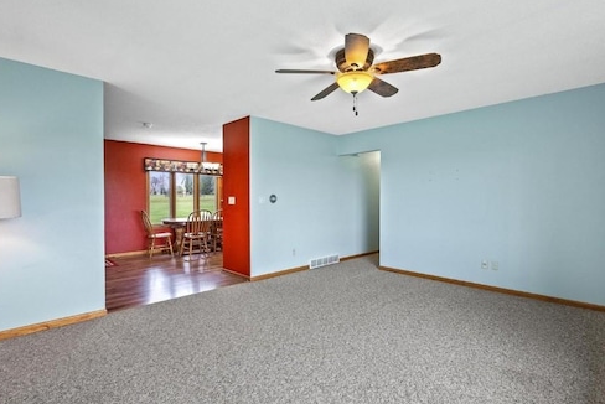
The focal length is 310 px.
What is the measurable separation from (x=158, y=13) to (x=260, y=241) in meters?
3.36

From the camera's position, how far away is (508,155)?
4.08 m

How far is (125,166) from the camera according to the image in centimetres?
686

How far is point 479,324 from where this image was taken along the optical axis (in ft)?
10.1

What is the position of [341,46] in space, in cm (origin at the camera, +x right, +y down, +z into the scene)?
(31, -125, 250)

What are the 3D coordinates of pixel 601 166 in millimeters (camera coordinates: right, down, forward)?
(3274, -390, 3443)

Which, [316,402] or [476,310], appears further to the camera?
[476,310]

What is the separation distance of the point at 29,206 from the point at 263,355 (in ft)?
8.32

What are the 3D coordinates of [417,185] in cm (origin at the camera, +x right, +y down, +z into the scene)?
(181, -27, 497)

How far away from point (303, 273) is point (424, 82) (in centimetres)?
332

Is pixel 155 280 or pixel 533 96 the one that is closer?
pixel 533 96

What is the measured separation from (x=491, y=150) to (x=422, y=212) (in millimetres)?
1296

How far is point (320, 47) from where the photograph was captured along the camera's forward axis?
253 centimetres

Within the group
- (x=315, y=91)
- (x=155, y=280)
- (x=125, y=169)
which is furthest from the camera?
(x=125, y=169)

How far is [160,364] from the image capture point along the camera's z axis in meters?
2.31

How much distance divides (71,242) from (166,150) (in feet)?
15.8

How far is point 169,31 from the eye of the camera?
2.31 metres

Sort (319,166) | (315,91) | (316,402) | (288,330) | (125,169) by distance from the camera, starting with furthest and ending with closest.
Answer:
(125,169)
(319,166)
(315,91)
(288,330)
(316,402)

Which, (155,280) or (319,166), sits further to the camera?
(319,166)

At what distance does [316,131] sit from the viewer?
5.67 meters

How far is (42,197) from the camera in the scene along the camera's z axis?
2925 mm

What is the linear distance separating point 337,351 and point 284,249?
2740 mm

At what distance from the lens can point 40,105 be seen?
292cm
